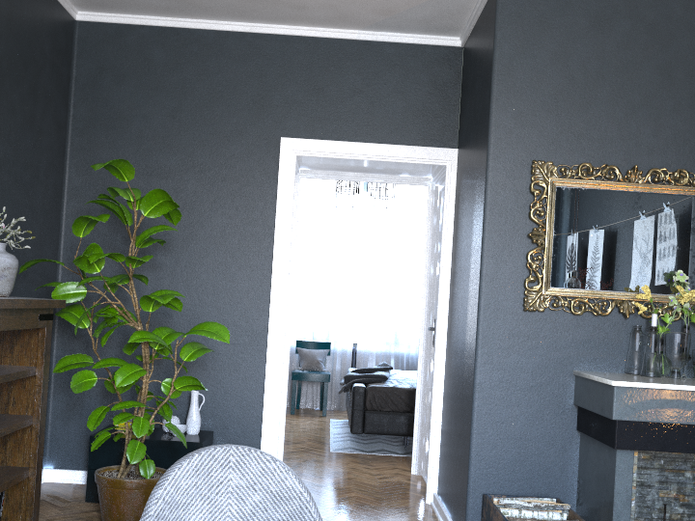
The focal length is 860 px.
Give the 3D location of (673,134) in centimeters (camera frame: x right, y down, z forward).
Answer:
(168, -65, 443)

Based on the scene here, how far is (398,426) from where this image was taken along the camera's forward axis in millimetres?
7164

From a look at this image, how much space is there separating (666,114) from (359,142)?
192 cm

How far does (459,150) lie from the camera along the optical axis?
5.43 m

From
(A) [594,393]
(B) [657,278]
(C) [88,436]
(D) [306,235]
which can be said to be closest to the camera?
(A) [594,393]

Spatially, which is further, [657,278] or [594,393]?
[657,278]

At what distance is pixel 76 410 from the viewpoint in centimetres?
541

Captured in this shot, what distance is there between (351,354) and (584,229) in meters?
5.91

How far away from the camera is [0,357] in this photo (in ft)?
13.3

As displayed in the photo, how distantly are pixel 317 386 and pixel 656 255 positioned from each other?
20.0 feet

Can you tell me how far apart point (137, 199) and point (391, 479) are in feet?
9.36

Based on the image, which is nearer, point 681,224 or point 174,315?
point 681,224

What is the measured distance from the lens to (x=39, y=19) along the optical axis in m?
4.89

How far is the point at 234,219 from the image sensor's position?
18.0 feet

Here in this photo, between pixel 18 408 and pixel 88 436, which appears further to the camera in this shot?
pixel 88 436

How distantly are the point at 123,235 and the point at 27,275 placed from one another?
0.73m

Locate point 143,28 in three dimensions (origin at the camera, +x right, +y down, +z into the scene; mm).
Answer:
(-1312, -1490, 5551)

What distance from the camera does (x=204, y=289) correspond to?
5471 millimetres

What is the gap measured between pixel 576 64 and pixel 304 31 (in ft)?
6.22

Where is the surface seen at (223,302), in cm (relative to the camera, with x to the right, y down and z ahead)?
(-79, 27, 547)

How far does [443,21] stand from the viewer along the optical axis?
5287 mm

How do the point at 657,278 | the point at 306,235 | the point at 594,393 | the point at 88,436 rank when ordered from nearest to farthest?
the point at 594,393 → the point at 657,278 → the point at 88,436 → the point at 306,235

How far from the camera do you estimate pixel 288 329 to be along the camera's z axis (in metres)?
6.39
